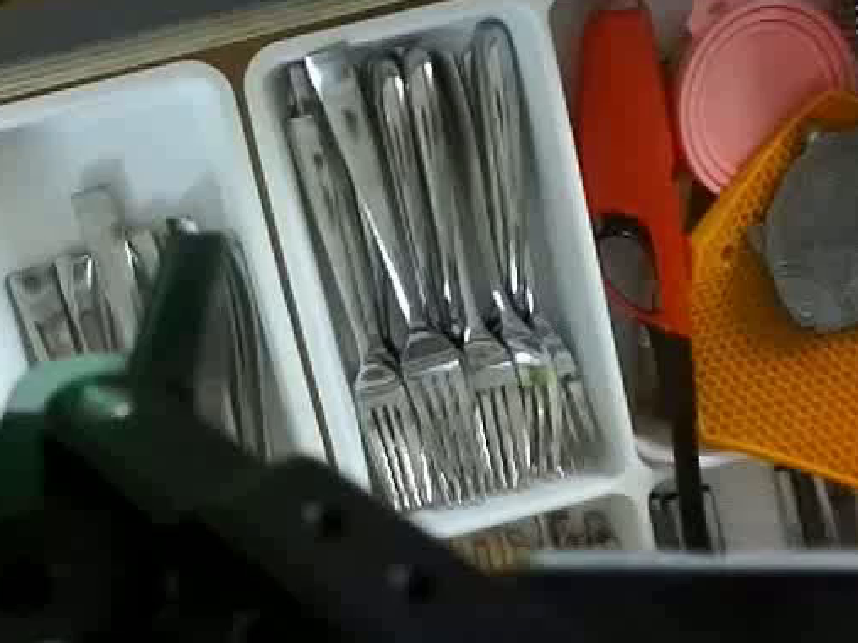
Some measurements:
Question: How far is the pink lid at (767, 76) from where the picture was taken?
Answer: 54.0 centimeters from the camera.

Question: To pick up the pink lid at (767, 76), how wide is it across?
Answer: 8.2 centimeters or so.

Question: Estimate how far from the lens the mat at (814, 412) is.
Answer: About 54.1 centimeters from the camera.

